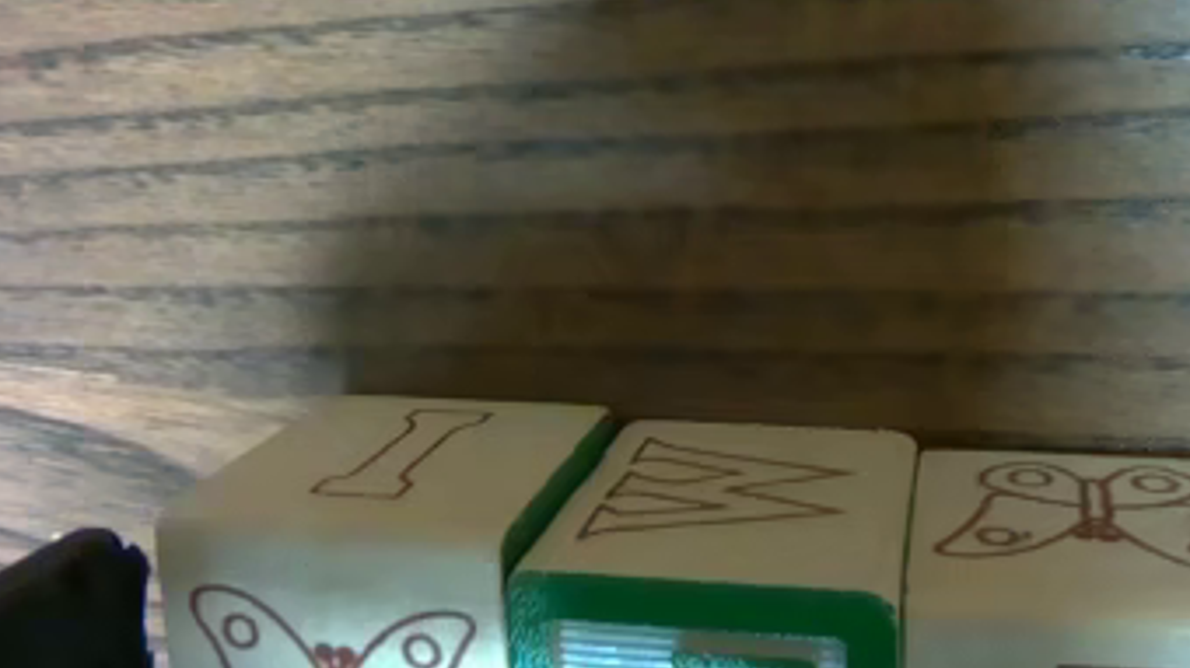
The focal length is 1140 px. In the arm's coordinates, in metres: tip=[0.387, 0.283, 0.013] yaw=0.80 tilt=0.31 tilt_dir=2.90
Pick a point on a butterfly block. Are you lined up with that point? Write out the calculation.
Butterfly block: at (1125, 617)
Spot straight below the gripper: (743, 597)
Offset right in the picture ≈ 0.028 m
Offset up in the picture ≈ 0.009 m
Picture right, in the arm's axes = (cos(yaw), sin(yaw)) = (cos(0.80), sin(0.80)) = (0.697, 0.717)
Picture up, in the arm's axes = (-sin(yaw), cos(yaw)) = (-0.717, 0.697)
Move = offset right × picture right + offset up × picture up = 0.028 × (0.697, 0.717) + 0.009 × (-0.717, 0.697) = (0.013, 0.026) m
Goal = tip + move = (0.387, 0.283) + (0.013, 0.026) = (0.400, 0.309) m
Length of the move = √(0.013² + 0.026²) = 0.029 m
Lined up (within 0.02 m)? 0.029 ≥ 0.02, so no
